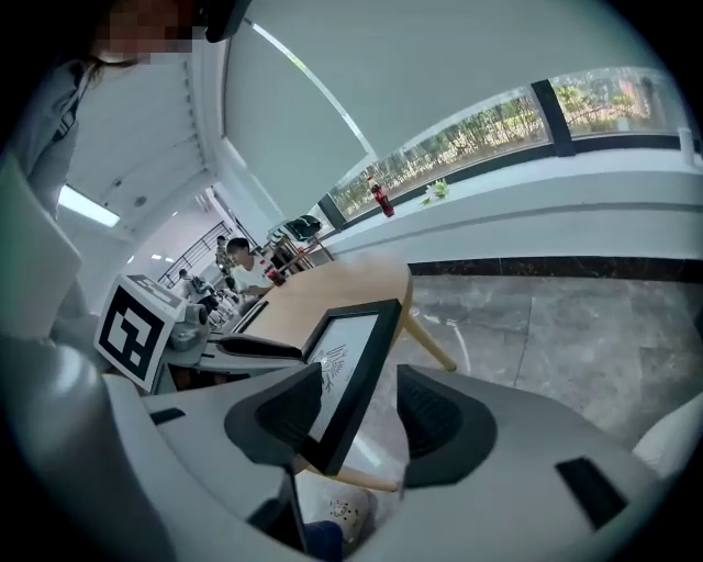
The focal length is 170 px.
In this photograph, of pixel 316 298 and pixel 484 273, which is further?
pixel 484 273

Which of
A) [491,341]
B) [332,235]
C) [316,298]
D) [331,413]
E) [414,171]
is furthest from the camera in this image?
[332,235]

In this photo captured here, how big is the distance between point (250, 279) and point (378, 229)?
4.118 feet

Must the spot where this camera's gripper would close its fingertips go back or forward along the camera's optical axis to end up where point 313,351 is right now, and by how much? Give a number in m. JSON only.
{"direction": "forward", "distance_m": 0.078}

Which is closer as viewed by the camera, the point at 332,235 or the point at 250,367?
the point at 250,367

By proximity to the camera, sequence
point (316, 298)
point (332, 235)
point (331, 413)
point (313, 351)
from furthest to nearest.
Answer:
point (332, 235), point (316, 298), point (313, 351), point (331, 413)

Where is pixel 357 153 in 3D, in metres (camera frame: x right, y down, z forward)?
(0.011, -0.798, 0.859)

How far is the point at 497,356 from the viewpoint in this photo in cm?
40.8

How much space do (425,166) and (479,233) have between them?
1.828 ft

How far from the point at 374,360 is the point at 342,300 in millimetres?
162

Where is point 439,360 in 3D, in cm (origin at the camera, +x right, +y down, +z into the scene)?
(25.8, 23.7, 45.1)

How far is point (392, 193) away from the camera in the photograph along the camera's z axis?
3.598ft

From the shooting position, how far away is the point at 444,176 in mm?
739

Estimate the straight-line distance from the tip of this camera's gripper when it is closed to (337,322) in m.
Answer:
0.099

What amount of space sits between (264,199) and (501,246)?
8.899 ft

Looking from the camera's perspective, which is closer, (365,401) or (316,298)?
(365,401)

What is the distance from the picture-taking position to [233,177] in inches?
75.25

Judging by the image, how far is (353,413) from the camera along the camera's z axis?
96 millimetres

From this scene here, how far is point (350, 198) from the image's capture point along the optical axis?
1.418m

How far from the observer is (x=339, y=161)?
0.985 m

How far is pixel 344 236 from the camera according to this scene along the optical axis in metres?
1.336

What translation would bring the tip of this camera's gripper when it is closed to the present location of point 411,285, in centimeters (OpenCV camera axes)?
(8.0, -5.0, 10.6)

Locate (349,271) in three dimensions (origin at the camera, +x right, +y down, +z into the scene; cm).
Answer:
(-1.3, -2.6, 36.4)

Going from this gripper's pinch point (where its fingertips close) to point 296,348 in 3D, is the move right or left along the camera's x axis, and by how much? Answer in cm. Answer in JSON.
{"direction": "left", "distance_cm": 6.7}

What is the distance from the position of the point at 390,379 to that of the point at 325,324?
0.568 metres

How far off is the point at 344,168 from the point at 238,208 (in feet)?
9.769

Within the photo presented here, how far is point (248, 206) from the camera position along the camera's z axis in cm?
234.3
